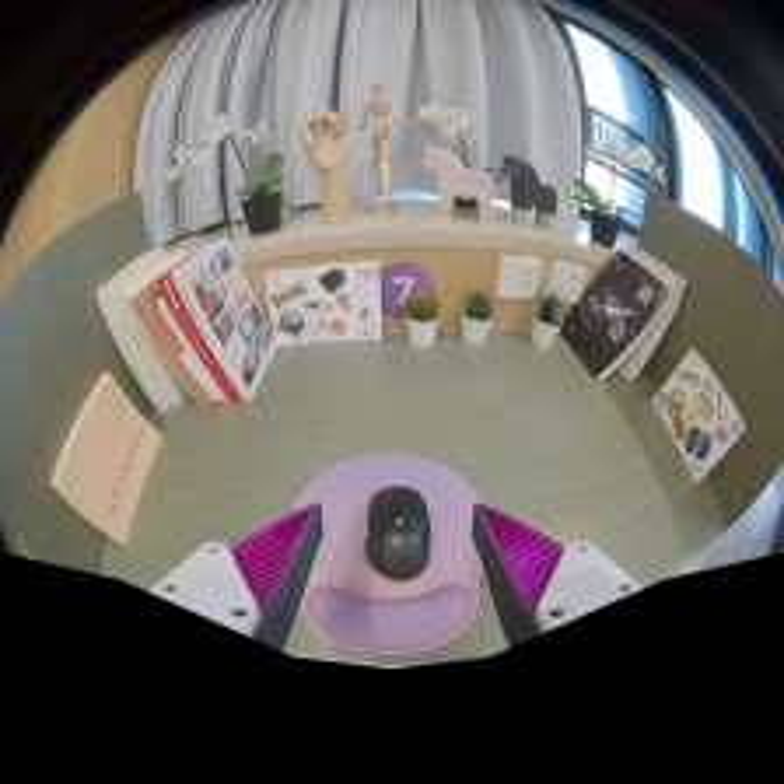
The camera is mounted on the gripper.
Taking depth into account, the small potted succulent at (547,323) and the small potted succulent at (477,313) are 15.7 cm apart.
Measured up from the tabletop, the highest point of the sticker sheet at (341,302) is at 13.6 cm.
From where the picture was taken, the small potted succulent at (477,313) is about 53.9 cm away.
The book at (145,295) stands 22.8 cm high.
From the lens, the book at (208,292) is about 37.3 cm away.
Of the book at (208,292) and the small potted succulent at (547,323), the small potted succulent is less tall.
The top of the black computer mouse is 4.9 cm above the tabletop.
